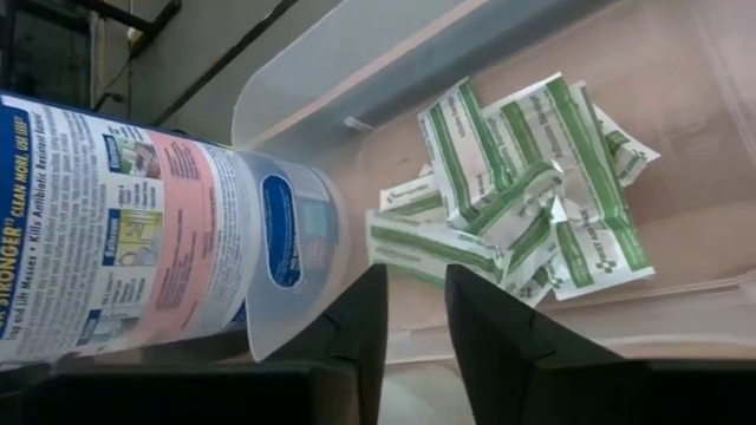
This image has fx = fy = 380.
**Forward distance along the tool axis, fingertips to the tall white canister @ (155, 224) (cm)?**
Moving straight along its axis, the tool tip reaches the level of the tall white canister @ (155, 224) after 4.0 centimetres.

**Does the tall white canister @ (155, 224) appear on the left or right relative to the tool tip?**
With respect to the fingers, the tall white canister @ (155, 224) is located on the left.

